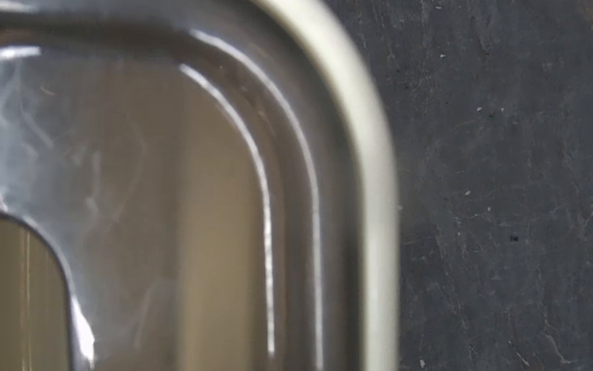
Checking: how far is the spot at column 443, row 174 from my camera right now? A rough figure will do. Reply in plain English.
44 cm or so.

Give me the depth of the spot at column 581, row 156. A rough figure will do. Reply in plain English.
Close to 48 cm.

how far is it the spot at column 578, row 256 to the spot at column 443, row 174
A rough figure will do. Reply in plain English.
Around 16 cm.

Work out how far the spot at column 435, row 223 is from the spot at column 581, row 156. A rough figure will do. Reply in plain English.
It comes to 16 cm.

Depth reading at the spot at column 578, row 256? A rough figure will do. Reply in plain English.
About 48 cm from the camera.

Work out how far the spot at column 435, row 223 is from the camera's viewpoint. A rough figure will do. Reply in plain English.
The depth is 44 cm.

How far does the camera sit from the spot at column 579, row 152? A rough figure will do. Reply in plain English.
Roughly 48 cm.

